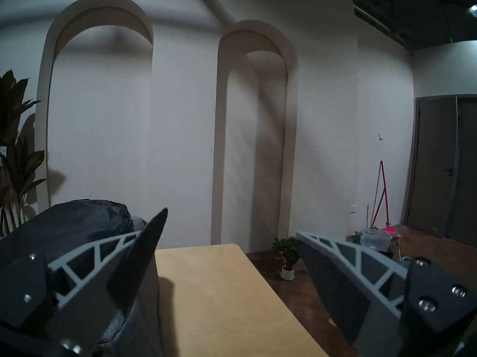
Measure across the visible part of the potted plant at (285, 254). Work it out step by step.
True size ~ 34.1 cm
Edges: (280, 239), (294, 277)
Size in pixels = sqrt((294 - 280)**2 + (277 - 239)**2) = 40 px
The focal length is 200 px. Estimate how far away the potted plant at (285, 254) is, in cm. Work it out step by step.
Depth = focal length * true size / size in pixels = 200 * 34.1 / 40 = 170.5 cm
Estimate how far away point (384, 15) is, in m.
2.227
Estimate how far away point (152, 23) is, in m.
1.349
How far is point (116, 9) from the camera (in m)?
1.393
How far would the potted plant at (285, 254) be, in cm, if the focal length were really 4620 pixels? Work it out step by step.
Depth = focal length * true size / size in pixels = 4620 * 34.1 / 40 = 3938.6 cm
